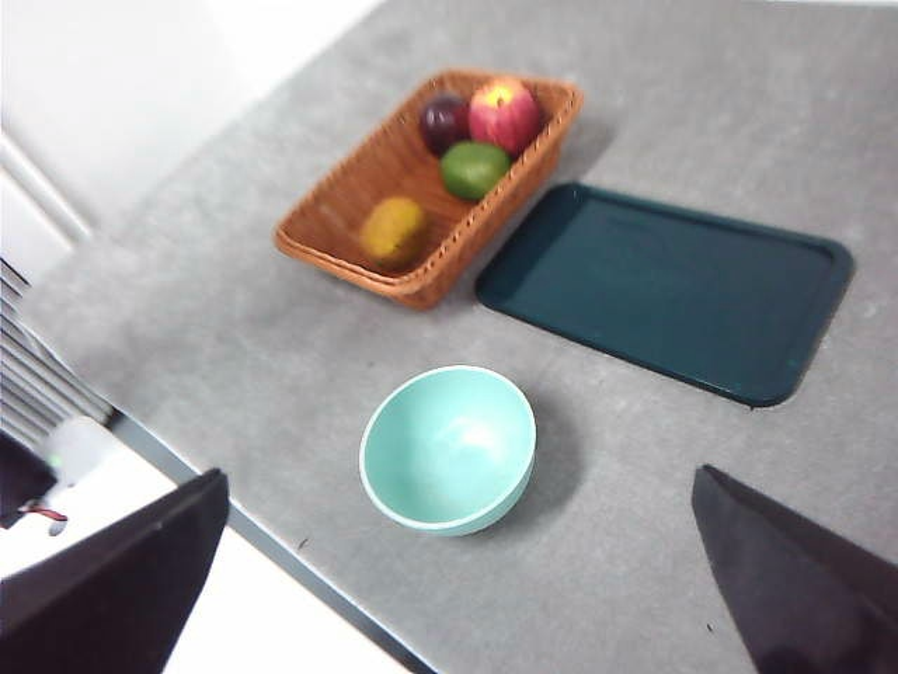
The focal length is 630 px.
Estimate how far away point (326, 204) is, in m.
0.630
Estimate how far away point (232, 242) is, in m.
0.716
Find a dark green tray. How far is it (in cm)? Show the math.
Pixel: (667, 288)
Edges: (519, 225), (822, 335)
Size in pixels = sqrt((822 - 519)^2 + (335 - 225)^2) = 322 px
True size: about 27.2 cm
Distance from the camera = focal length * true size / size in pixels = 630 * 27.2 / 322 = 53.2 cm
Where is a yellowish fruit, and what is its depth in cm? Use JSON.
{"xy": [394, 229], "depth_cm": 57.0}
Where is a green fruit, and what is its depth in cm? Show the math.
Pixel: (476, 169)
Edges: (449, 190), (493, 146)
Size in pixels = sqrt((493 - 449)^2 + (190 - 146)^2) = 62 px
True size: about 6.0 cm
Distance from the camera = focal length * true size / size in pixels = 630 * 6.0 / 62 = 61.0 cm
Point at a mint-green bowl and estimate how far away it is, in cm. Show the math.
Pixel: (449, 450)
Edges: (366, 426), (533, 471)
Size in pixels = sqrt((533 - 366)^2 + (471 - 426)^2) = 173 px
True size: about 11.8 cm
Distance from the camera = focal length * true size / size in pixels = 630 * 11.8 / 173 = 43.0 cm
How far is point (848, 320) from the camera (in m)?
0.456
